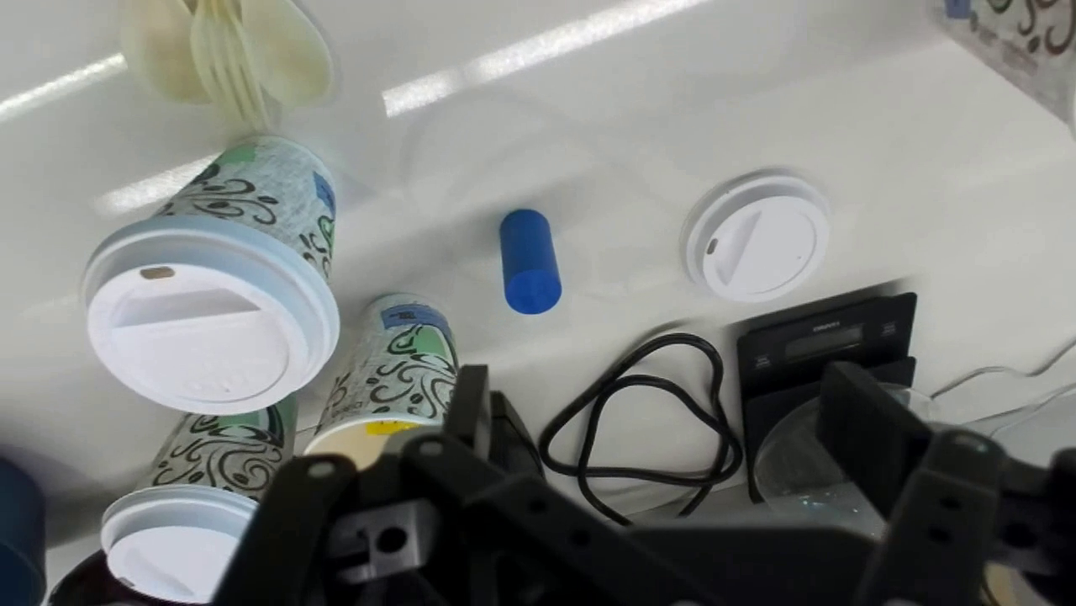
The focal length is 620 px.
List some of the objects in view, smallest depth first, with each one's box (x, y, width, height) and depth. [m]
white plastic lid: [83, 216, 256, 199], 0.221 m
patterned paper cup: [156, 136, 179, 144], 0.266 m
beige plastic spoon: [119, 0, 91, 104], 0.268 m
beige plastic spoon: [240, 0, 93, 108], 0.282 m
patterned paper cup: [102, 397, 194, 206], 0.287 m
white plastic lid: [102, 486, 154, 117], 0.289 m
patterned paper cup: [306, 295, 152, 174], 0.311 m
blue cylinder: [500, 210, 62, 105], 0.312 m
white plastic lid: [685, 170, 144, 132], 0.364 m
blue cylinder: [0, 459, 46, 147], 0.428 m
black digital scale: [737, 293, 180, 209], 0.429 m
clear glass container: [753, 384, 183, 153], 0.452 m

